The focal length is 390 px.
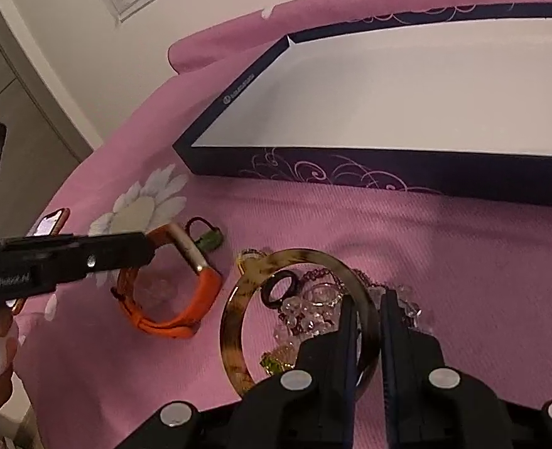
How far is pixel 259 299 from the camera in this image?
199 millimetres

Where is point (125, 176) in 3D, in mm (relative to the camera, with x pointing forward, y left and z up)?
(411, 172, 51)

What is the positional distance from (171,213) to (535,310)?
0.261m

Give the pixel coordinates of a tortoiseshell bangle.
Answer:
(238, 329)

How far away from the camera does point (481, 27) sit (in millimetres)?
248

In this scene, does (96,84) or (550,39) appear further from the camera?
(96,84)

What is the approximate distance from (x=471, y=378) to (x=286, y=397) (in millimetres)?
40

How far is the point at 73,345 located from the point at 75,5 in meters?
0.912

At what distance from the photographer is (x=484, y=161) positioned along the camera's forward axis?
14.5 cm

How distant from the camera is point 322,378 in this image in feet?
0.265

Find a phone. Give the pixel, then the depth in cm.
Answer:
[53, 224], 43.2 cm

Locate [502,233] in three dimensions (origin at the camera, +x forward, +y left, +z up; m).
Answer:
(0.149, -0.099, -0.005)

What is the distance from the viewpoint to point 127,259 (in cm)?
21.2

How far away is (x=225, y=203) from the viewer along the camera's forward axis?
273mm

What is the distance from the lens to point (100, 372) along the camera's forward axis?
0.226 m

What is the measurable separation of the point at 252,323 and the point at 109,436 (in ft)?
0.385

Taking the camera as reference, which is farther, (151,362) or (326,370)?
(151,362)

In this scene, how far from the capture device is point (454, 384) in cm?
6.9

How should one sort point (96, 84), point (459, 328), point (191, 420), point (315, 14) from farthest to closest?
point (96, 84)
point (315, 14)
point (459, 328)
point (191, 420)
